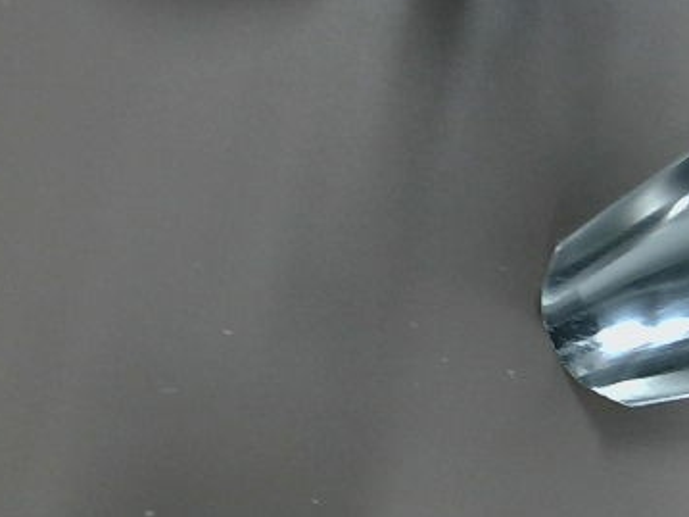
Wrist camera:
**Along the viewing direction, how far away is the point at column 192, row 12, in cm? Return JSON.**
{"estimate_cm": 38.9}

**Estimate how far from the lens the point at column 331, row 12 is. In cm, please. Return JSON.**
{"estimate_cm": 38.6}

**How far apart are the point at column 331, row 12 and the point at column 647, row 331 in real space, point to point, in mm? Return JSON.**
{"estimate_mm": 188}

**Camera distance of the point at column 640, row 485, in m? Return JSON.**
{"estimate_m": 0.345}

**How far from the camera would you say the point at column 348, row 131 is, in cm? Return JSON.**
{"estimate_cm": 37.6}

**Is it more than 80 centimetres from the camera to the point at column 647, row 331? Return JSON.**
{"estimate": false}

